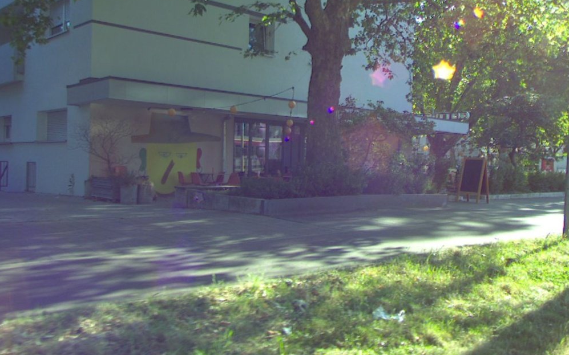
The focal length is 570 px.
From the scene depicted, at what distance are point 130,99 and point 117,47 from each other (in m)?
2.08

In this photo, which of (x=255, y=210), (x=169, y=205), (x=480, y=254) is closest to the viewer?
(x=480, y=254)

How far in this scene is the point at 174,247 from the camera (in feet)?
22.9

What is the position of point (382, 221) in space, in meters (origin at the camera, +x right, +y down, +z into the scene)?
(1.83, 0.79, 10.93)

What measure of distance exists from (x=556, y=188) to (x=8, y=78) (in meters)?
21.8

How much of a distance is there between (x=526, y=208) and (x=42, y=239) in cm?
1250

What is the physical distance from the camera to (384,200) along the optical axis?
13.8 meters

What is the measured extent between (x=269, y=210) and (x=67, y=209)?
3.93 metres

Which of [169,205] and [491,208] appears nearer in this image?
[169,205]

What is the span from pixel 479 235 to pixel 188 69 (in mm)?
11384

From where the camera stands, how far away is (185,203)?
12914 millimetres

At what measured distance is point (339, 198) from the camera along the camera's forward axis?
12622mm

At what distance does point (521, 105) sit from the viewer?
2181 cm

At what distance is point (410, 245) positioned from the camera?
23.9ft

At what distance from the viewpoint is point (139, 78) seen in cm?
1474

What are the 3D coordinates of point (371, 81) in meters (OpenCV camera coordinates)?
(3.74, -4.04, 25.00)

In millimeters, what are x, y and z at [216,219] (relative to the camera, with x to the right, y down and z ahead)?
(-1208, 709, 9842)

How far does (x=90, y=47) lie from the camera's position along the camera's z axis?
15.7 meters

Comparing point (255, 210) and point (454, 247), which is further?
point (255, 210)

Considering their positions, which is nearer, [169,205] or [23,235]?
[23,235]

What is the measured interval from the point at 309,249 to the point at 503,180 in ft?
50.2

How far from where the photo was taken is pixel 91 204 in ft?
41.4

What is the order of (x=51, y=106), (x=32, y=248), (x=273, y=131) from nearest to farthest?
1. (x=32, y=248)
2. (x=51, y=106)
3. (x=273, y=131)
